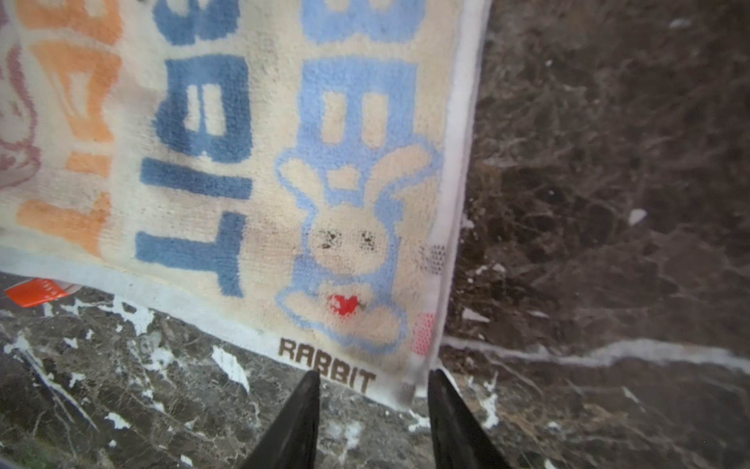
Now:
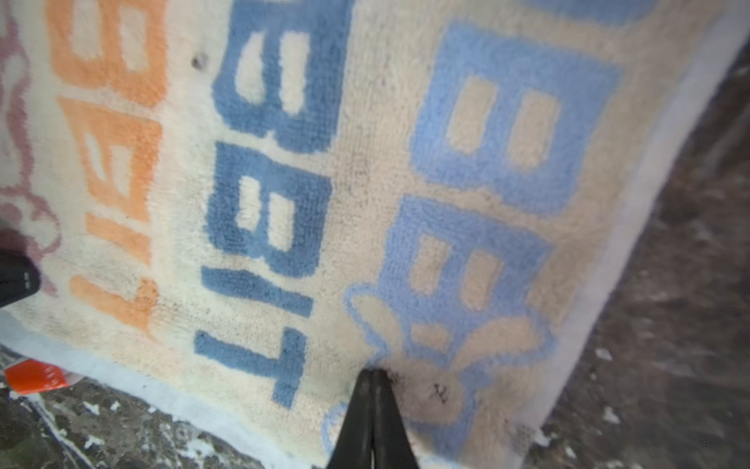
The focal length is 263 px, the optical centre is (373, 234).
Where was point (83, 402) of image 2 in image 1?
[64, 339]
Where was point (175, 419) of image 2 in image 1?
[139, 331]
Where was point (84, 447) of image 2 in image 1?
[70, 386]
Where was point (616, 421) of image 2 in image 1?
[472, 225]
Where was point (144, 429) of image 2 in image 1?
[115, 351]
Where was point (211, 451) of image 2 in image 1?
[171, 358]
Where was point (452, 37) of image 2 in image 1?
out of view
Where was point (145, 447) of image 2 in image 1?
[118, 370]
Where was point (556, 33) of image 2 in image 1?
out of view
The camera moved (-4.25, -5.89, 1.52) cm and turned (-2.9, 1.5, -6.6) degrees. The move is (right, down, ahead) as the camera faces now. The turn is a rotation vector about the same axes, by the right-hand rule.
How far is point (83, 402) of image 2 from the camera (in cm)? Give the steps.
In image 1: (64, 339)
Lens distortion: small, but non-square pixels can throw off triangulation
Estimated depth: about 14.9 cm
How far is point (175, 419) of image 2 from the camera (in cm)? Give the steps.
In image 1: (139, 331)
Lens distortion: small, but non-square pixels can throw off triangulation
Estimated depth: about 13.3 cm
